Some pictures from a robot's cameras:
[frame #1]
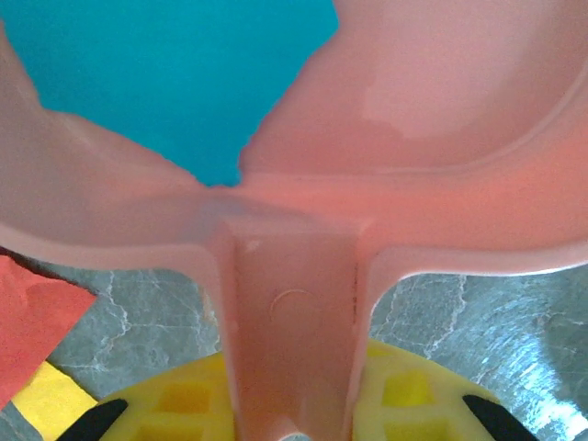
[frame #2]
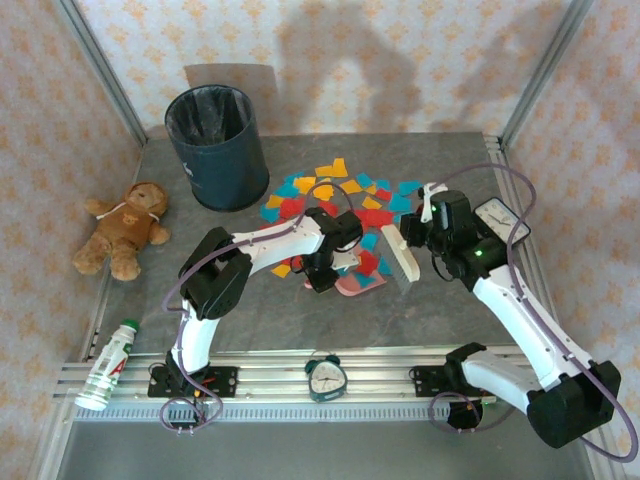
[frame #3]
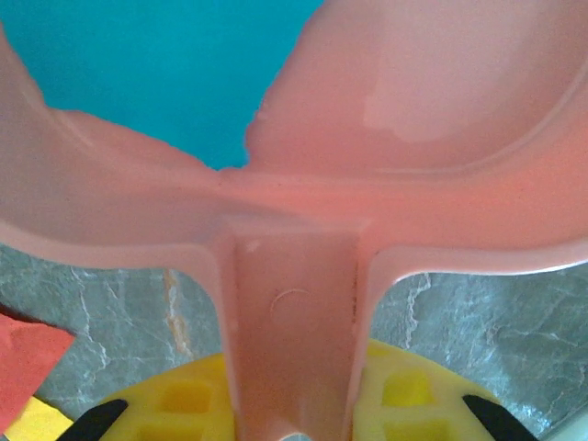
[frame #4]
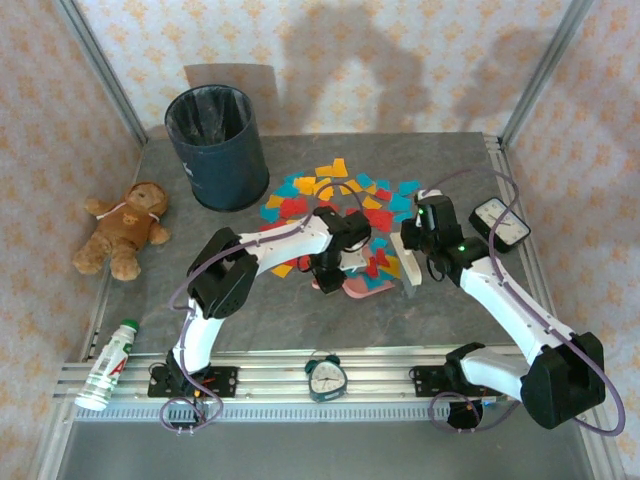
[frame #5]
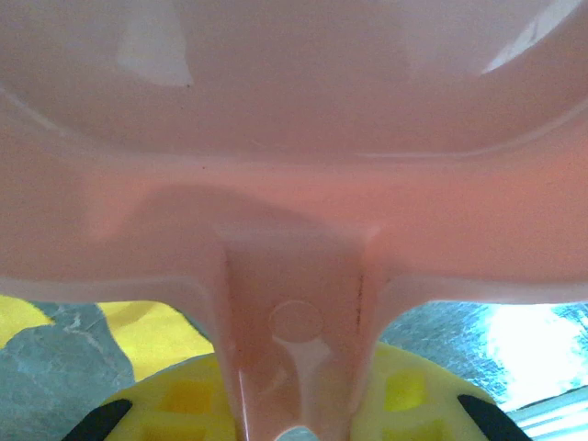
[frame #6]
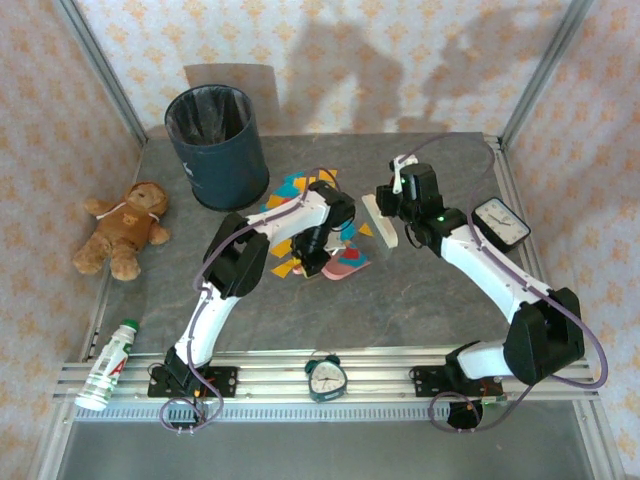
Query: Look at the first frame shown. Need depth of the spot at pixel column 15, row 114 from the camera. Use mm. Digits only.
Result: 74
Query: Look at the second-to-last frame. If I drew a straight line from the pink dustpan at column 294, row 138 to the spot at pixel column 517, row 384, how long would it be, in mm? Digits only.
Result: 191
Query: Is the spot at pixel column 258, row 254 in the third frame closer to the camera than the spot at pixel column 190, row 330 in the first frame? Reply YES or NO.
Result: YES
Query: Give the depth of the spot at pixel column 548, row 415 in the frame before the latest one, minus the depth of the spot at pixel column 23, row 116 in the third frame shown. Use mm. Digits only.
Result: 152
